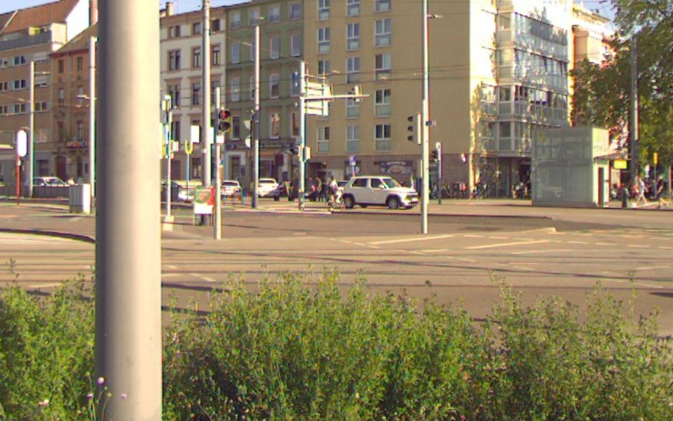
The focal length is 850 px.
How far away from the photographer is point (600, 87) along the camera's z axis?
63.9 metres

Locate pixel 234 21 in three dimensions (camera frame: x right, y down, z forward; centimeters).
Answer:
(-946, -1667, 7693)

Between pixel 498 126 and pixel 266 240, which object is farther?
pixel 498 126

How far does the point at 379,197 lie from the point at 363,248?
80.9ft

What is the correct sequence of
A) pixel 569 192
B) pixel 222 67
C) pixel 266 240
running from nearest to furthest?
pixel 266 240
pixel 569 192
pixel 222 67

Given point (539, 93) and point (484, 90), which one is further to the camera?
point (539, 93)

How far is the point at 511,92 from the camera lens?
6762 centimetres

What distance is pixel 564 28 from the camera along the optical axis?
262 feet

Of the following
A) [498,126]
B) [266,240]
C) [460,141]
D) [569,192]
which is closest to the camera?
[266,240]

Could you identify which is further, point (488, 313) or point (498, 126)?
point (498, 126)

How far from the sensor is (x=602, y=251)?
17.1 meters

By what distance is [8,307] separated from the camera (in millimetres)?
9203

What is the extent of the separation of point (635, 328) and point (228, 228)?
50.2 feet

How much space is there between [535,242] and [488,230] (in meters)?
3.44

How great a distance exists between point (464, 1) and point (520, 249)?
49.3 m

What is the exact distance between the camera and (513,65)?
67648 mm

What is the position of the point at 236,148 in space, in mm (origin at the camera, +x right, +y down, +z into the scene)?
(-9265, -5447, 77423)

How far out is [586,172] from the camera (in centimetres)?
4755

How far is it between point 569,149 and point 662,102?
20661mm

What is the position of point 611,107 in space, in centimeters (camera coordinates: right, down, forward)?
(1930, -706, 6223)

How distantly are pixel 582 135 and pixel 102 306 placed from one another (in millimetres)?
41688

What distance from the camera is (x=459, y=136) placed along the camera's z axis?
6434cm

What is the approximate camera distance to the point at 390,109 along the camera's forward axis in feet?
222
